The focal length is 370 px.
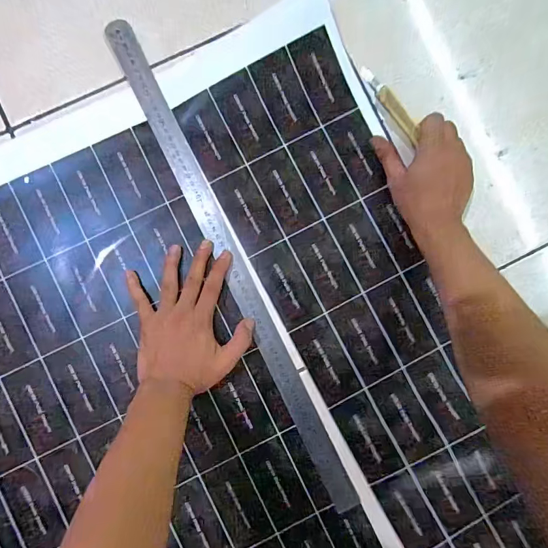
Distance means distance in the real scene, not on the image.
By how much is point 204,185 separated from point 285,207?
0.099 meters

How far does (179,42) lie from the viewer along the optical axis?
440 mm

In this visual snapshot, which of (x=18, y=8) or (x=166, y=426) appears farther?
(x=18, y=8)

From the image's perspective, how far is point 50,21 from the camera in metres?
0.443

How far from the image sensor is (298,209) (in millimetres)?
434

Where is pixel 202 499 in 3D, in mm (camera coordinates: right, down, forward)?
(-80, 255, 412)

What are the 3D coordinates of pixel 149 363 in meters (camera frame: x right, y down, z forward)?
(-0.129, 0.093, 0.381)

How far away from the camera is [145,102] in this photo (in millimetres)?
429

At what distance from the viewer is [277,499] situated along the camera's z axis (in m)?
0.416

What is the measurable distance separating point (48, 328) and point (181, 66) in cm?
34.1

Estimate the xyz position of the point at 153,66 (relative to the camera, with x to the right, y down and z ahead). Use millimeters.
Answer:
(-144, -248, 438)

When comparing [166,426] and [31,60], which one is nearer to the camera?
[166,426]

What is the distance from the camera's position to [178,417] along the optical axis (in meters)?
0.341

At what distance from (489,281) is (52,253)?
456mm

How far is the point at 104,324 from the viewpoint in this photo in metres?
0.420

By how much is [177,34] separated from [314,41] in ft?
0.543

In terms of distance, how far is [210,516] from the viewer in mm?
414

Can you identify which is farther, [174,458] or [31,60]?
[31,60]

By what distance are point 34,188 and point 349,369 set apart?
42.1 cm

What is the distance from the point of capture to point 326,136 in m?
0.440

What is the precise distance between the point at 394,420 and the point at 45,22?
62.9cm
